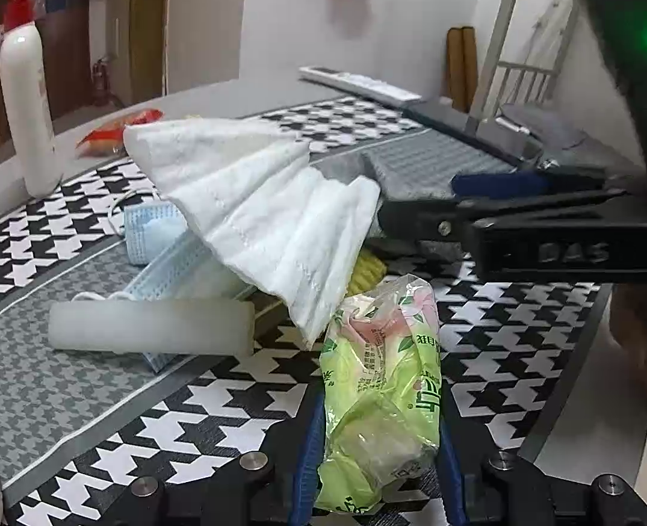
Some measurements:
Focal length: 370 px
Say how far the houndstooth mat at (230, 399) is from the light green tissue packet at (380, 393). [cm] Answer: 6.9
Say how far the towel at (266, 212) is from the spot at (205, 143). [cm] Answer: 3.6
Say how far the spot at (109, 408) is from the white foam roll at (151, 325). [cm] Answer: 4.1
Say how far the spot at (186, 162) is from the spot at (396, 58). [cm] Answer: 195.0
